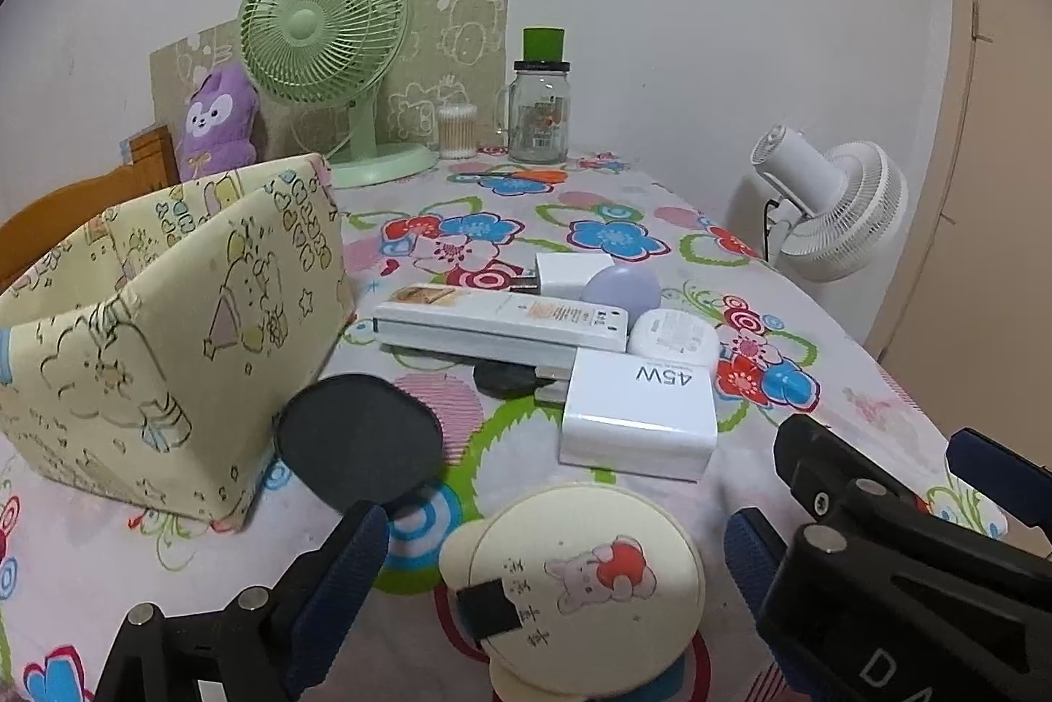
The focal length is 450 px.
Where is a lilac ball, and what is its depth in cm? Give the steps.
Pixel: (631, 288)
Edges: (597, 273), (655, 307)
Size in pixels = sqrt((655 - 597)^2 + (307 - 273)^2) = 67 px
Real size: about 3.5 cm
Distance from the camera = focal length * real size / size in pixels = 450 * 3.5 / 67 = 23.5 cm
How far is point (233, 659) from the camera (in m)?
0.048
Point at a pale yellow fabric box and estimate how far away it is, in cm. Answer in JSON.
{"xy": [173, 364], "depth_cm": 9.4}
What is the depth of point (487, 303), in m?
0.212
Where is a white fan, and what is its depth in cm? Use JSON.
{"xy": [842, 206], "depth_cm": 56.9}
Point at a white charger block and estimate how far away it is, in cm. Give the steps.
Pixel: (635, 413)
Edges: (565, 404), (717, 426)
Size in pixels = sqrt((717 - 565)^2 + (426 - 404)^2) = 154 px
Real size: about 5.5 cm
Distance from the camera = focal length * real size / size in pixels = 450 * 5.5 / 154 = 16.1 cm
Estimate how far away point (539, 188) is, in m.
0.441
